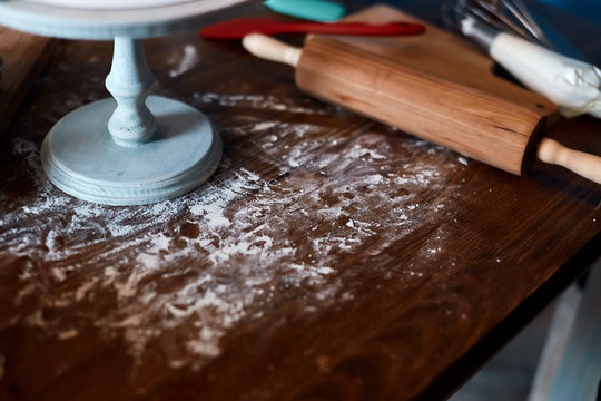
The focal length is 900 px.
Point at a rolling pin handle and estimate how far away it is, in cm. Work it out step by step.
Pixel: (272, 49)
Edge pixels: (243, 39), (299, 58)
Span in pixels = √((299 - 243)² + (58 - 39)²) = 59 px
Physical span ≈ 6.9 cm
Depth = focal length × physical span / span in pixels = 900 × 6.9 / 59 = 105.3 cm
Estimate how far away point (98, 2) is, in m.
0.734
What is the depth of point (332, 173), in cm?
92.1
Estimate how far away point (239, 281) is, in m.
0.800
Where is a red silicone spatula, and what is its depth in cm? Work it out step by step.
Pixel: (305, 27)
Edge pixels: (200, 31), (423, 27)
Span in pixels = √((423 - 200)² + (31 - 27)²) = 223 px
Physical span ≈ 28.0 cm
Depth = focal length × physical span / span in pixels = 900 × 28.0 / 223 = 113.0 cm
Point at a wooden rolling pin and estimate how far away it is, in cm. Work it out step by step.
Pixel: (423, 104)
Edge pixels: (243, 40), (600, 170)
Span in pixels = √((600 - 243)² + (170 - 40)²) = 380 px
Physical span ≈ 39.5 cm
Depth = focal length × physical span / span in pixels = 900 × 39.5 / 380 = 93.6 cm
